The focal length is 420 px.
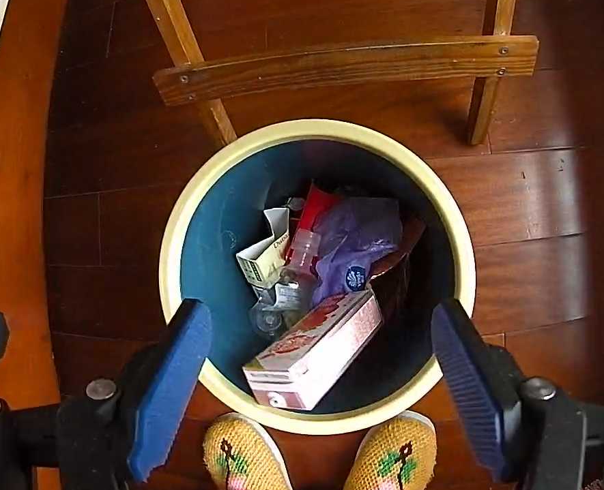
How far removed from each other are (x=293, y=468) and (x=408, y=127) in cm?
55.1

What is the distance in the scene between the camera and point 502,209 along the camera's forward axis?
54.3 cm

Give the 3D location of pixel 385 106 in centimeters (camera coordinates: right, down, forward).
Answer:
(12.0, -19.8, 57.3)

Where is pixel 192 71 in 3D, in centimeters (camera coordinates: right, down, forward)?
(-11.6, -17.9, 40.2)

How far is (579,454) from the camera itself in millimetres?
56

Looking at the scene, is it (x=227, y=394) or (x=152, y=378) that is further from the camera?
(x=227, y=394)

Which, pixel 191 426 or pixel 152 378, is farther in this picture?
pixel 191 426

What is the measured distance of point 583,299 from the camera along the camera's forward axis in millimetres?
517

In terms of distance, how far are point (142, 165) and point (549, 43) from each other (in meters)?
0.696

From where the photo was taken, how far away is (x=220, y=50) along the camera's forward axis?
639 millimetres

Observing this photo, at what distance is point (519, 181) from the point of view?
1.761 feet

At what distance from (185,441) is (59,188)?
0.503 meters

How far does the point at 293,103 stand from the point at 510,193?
34.4cm

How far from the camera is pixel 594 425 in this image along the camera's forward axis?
0.220 feet

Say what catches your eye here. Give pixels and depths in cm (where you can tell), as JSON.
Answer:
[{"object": "torn white carton", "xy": [263, 258], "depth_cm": 46.3}, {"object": "crumpled purple plastic bag", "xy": [358, 234], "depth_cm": 44.7}, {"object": "pink juice carton", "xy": [314, 360]}, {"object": "clear plastic bottle", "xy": [290, 285]}]

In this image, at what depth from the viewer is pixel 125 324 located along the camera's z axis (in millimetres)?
662

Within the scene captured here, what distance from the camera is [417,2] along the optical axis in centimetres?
57.6

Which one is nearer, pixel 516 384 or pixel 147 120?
pixel 516 384
